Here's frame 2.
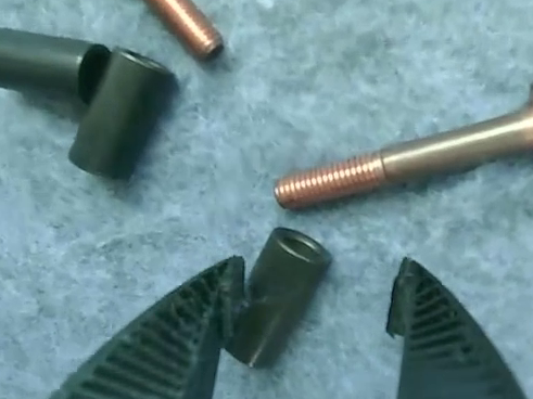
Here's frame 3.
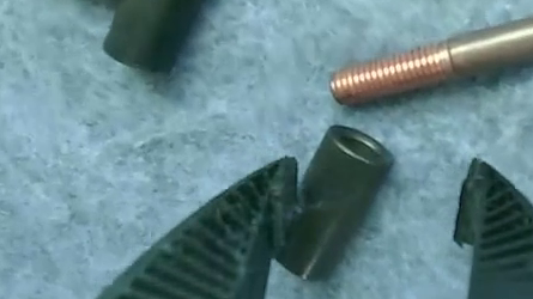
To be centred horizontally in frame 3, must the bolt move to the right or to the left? left
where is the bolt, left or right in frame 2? right
